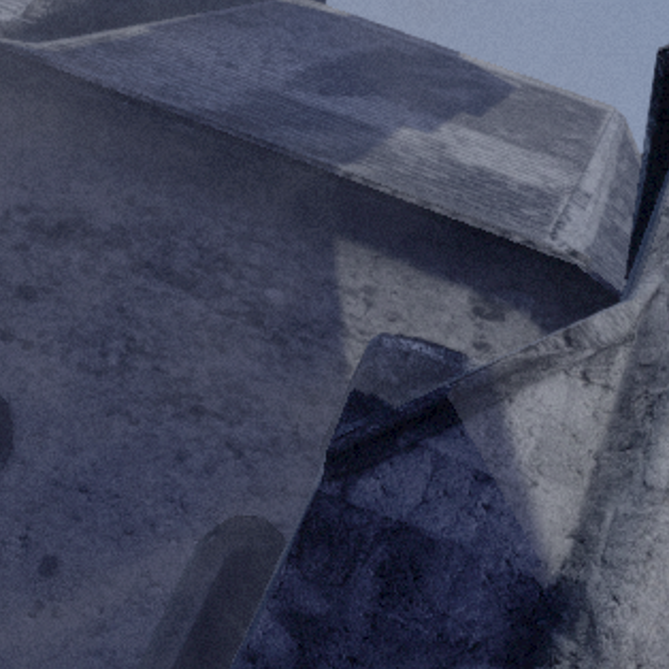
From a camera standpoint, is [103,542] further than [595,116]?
No

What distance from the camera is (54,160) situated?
7676 millimetres

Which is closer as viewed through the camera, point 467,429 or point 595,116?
point 467,429

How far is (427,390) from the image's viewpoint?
3.09m

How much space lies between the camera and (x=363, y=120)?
809 cm

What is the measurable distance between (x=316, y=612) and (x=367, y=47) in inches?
377

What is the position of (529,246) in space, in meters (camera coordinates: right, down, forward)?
(1.72, -0.77, 5.75)

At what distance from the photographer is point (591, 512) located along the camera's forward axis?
2.81 metres

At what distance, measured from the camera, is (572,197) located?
7.26 metres

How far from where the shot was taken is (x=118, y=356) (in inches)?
273

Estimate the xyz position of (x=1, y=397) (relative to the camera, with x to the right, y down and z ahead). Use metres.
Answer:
(-3.07, 0.62, 7.26)

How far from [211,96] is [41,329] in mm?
2968

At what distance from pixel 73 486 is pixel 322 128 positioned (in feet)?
14.2

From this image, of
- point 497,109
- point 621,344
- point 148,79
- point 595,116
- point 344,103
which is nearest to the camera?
point 621,344

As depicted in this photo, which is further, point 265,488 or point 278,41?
point 278,41

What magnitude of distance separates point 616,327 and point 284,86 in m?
6.47

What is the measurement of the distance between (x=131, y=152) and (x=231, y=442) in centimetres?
321

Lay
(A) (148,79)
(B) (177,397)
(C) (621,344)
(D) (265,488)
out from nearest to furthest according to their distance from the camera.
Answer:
1. (C) (621,344)
2. (D) (265,488)
3. (B) (177,397)
4. (A) (148,79)

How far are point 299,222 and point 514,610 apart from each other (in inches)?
192

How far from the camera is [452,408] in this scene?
2950mm

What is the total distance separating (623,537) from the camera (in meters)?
2.60

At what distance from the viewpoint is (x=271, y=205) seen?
7097 mm

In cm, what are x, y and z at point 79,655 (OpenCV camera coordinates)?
(-207, 272, 621)
